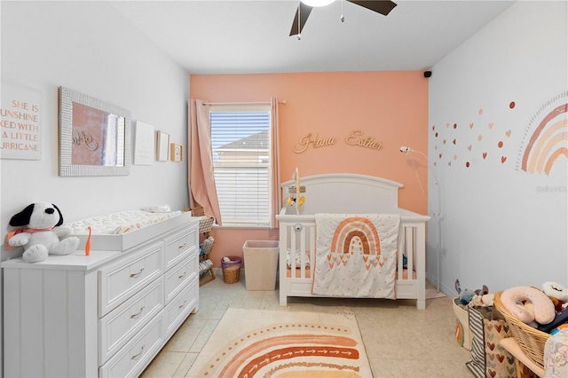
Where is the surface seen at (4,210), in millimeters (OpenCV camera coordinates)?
(-1274, 99, 1373)

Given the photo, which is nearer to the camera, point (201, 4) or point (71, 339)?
point (71, 339)

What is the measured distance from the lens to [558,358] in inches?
42.7

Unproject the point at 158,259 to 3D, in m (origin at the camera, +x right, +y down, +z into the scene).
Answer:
(-0.78, 0.44, 1.87)

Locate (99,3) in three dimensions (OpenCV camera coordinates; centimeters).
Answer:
(-120, -120, 195)

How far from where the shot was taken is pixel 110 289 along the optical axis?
142 cm

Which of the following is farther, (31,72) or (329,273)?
(329,273)

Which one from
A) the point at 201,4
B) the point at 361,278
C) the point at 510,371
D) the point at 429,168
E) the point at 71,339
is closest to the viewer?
the point at 71,339

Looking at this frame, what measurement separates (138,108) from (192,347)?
1859mm

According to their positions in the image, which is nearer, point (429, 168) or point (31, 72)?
point (31, 72)

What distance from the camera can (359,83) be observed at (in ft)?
11.2

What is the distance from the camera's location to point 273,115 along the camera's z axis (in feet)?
11.1

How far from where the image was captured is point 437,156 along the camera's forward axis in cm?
316

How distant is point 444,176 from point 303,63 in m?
1.85

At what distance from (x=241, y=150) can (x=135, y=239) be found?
6.83ft

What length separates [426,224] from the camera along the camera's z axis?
135 inches

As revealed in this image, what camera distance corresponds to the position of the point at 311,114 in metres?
3.48

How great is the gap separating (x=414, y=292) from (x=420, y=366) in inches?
33.3

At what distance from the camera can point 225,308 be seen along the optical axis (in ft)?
8.64

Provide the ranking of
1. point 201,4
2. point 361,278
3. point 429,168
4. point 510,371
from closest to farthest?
point 510,371, point 201,4, point 361,278, point 429,168

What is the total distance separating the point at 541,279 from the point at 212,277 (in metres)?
2.87

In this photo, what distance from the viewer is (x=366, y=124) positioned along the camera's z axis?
345cm

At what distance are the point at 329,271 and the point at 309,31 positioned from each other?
2.01 meters
